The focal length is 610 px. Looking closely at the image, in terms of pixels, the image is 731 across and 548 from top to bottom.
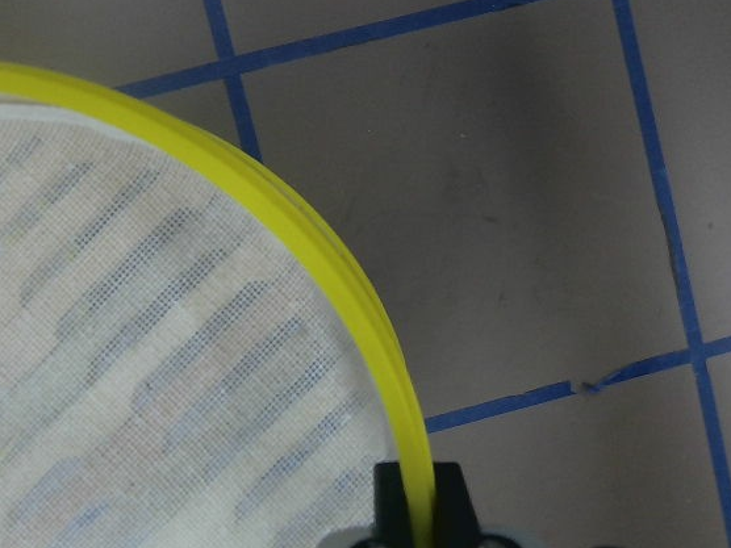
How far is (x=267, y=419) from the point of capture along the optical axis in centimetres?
16.2

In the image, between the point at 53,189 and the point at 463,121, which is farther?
the point at 463,121

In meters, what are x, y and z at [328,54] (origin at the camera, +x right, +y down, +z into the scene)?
(-0.022, -0.128, 0.355)

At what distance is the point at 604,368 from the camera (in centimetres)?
37.8

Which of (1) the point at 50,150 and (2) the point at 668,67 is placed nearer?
(1) the point at 50,150

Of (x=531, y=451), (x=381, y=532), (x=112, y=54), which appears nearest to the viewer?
(x=381, y=532)

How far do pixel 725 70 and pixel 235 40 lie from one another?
294mm

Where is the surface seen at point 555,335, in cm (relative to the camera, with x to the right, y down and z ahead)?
(11.8, 3.8, 37.5)

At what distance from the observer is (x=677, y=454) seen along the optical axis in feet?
1.26

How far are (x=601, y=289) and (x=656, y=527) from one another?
16.1 cm

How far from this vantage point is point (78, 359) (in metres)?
0.16

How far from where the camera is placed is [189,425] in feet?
0.54

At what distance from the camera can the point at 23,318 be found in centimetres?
16.1

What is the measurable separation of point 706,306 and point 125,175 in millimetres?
356

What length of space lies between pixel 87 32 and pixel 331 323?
11.31 inches

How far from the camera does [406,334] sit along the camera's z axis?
371mm

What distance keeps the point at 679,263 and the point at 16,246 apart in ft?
1.17

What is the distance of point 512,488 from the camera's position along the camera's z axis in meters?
0.38

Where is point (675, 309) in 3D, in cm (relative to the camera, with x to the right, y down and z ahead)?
(19.4, 2.2, 37.6)

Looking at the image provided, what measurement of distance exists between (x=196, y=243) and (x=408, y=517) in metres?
0.08

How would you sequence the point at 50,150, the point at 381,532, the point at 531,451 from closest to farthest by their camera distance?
the point at 381,532 < the point at 50,150 < the point at 531,451

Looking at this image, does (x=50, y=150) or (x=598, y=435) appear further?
(x=598, y=435)

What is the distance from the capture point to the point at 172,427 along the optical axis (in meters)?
0.16
